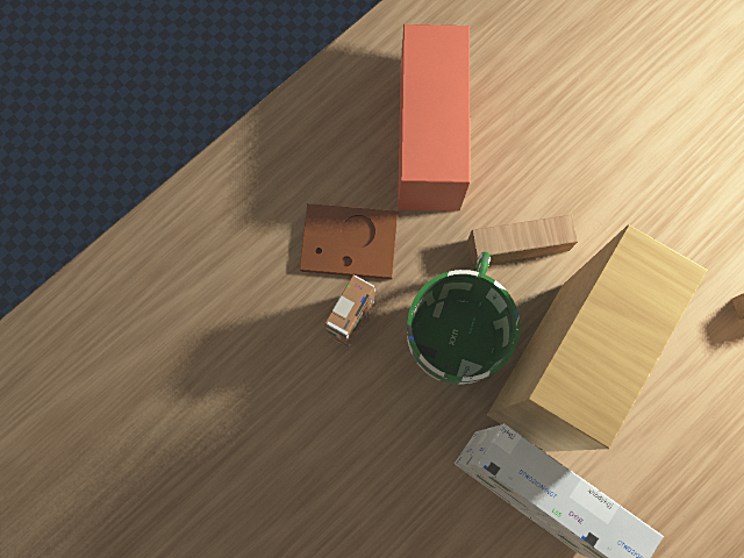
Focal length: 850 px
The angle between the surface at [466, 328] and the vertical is 90 degrees.
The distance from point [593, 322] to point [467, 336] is 9.0 inches.
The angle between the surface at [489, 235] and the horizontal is 0 degrees.
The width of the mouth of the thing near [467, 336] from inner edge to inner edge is 3.6 inches.
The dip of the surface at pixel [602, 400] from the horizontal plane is 0 degrees.
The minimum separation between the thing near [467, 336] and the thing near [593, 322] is 0.6 inches.
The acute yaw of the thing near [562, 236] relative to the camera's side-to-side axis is 9 degrees.
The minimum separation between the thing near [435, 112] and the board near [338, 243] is 0.2 inches.
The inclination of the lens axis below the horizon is 78 degrees.
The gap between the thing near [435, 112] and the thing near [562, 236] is 1.2 inches.
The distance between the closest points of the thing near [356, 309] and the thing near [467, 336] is 1.5 inches.
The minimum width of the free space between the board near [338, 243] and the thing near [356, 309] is 0.6 inches.
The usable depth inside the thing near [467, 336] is 3.5 inches.
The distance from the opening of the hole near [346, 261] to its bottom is 0.2 inches.
